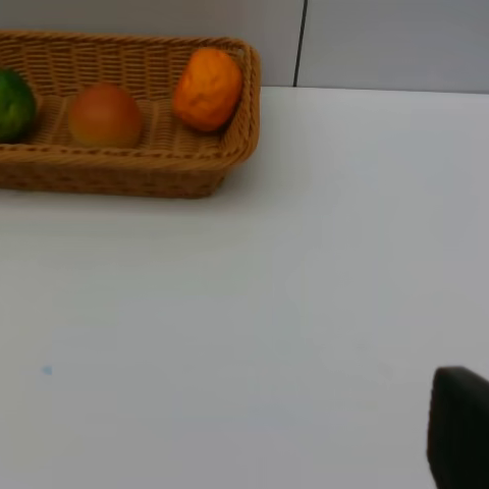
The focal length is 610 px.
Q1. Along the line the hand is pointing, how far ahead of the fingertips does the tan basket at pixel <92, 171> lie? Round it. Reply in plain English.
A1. The fingertips would come level with the tan basket at pixel <92, 171> after a forward move of 0.41 metres.

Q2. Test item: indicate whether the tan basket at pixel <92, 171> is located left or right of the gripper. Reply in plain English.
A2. The lateral correction needed for the tan basket at pixel <92, 171> is to the left.

